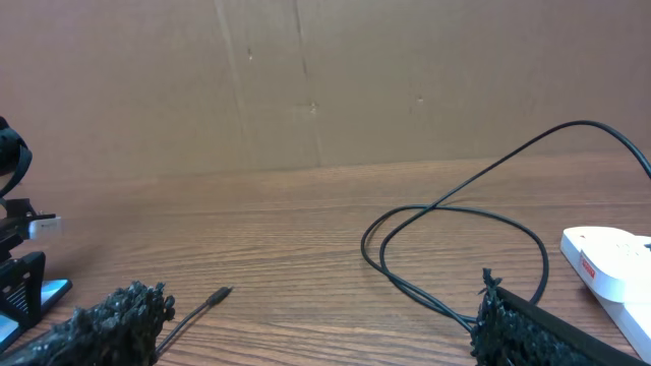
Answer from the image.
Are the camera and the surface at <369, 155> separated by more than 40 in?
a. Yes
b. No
b
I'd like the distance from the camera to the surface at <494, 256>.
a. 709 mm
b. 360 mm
b
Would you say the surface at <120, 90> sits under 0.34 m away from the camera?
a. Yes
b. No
b
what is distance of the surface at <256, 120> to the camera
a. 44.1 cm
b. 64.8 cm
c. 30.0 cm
b
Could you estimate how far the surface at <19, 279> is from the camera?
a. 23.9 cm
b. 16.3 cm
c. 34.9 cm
c
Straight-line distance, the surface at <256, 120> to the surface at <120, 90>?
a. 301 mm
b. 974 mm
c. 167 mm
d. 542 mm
a
